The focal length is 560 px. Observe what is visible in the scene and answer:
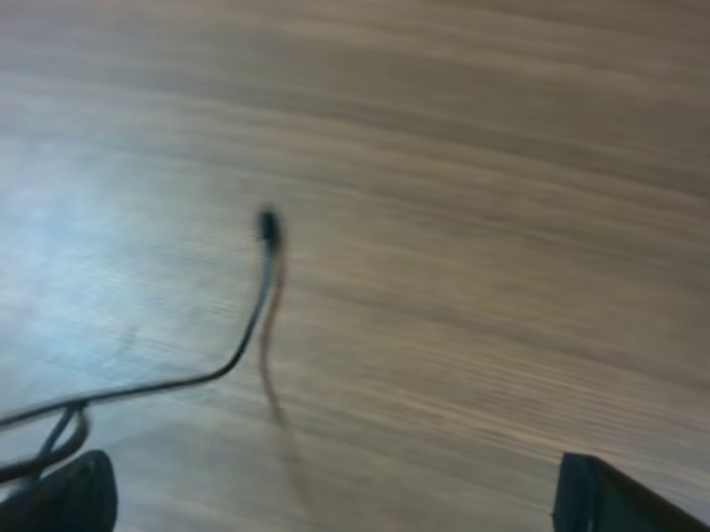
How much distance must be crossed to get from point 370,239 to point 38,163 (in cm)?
19.8

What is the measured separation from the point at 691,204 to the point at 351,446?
215 millimetres

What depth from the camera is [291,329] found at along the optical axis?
28.3cm

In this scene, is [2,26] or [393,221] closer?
[393,221]

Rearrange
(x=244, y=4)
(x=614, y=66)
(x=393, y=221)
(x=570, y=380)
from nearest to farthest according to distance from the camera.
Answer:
(x=570, y=380) < (x=393, y=221) < (x=614, y=66) < (x=244, y=4)

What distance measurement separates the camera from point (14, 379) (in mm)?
280

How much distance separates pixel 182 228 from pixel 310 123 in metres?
0.093

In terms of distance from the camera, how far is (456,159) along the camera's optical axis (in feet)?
1.013

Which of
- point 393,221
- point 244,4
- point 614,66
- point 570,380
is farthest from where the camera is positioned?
point 244,4

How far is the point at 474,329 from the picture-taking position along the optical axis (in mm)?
279

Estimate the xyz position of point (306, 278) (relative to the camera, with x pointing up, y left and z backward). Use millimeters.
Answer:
(-7, 25, -291)

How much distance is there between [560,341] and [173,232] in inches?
8.20

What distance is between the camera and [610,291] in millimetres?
282

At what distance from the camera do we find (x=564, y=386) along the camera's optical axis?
0.269m

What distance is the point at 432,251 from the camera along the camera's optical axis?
11.52 inches

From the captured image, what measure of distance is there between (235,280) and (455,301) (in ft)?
0.372

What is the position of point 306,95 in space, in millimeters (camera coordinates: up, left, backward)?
(99, 28, -326)

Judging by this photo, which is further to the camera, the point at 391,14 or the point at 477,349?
the point at 391,14

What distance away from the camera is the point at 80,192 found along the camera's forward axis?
31.2cm

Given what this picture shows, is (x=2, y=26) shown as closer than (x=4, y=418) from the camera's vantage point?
No

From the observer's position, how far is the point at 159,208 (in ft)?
1.007

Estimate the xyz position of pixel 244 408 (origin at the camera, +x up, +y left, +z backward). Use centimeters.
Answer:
(-7.0, 5.4, -27.1)

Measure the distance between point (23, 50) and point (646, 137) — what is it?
374mm
